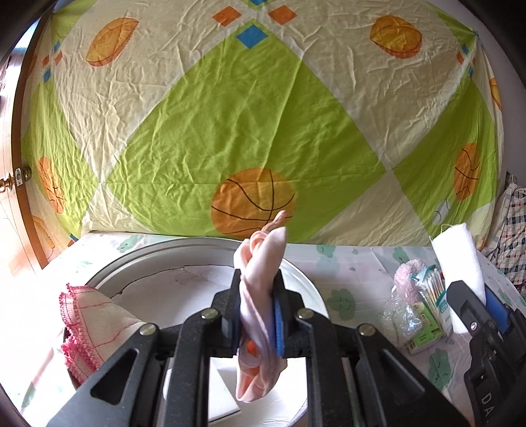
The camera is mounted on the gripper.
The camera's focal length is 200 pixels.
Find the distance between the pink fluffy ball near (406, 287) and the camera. 218mm
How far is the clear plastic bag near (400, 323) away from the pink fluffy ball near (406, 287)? 68mm
